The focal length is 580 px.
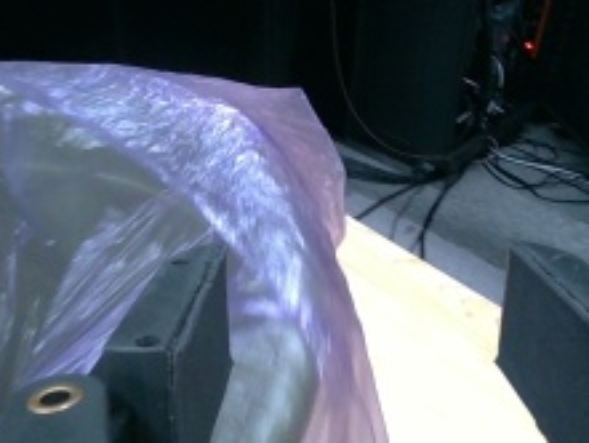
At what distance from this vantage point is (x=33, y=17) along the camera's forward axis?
127.5 cm

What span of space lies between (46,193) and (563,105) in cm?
192.4

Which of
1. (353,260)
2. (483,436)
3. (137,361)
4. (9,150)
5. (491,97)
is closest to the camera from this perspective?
(137,361)

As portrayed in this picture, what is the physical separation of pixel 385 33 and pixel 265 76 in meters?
0.33

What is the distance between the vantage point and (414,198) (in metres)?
1.69

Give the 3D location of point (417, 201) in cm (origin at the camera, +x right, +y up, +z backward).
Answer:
(35.8, 5.7, -168.1)

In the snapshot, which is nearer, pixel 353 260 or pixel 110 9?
pixel 353 260

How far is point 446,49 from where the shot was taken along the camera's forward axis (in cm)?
146.3

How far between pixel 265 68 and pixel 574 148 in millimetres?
1112

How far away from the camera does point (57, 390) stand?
0.06m

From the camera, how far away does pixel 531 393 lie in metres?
0.09

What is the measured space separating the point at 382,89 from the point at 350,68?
0.11m

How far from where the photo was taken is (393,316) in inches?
15.82

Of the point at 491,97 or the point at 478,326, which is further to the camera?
the point at 491,97

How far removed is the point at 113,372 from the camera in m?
0.06

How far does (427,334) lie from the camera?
0.39 meters

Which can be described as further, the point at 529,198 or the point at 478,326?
the point at 529,198

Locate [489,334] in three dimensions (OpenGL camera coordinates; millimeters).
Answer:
(134, -78, -391)

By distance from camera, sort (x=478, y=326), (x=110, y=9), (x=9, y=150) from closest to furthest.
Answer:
(x=9, y=150), (x=478, y=326), (x=110, y=9)

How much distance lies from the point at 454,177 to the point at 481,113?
0.693ft

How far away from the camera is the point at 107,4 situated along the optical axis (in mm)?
1354

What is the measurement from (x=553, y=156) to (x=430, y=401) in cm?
176.4

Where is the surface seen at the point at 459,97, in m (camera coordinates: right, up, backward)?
(0.460, 0.344, -1.605)
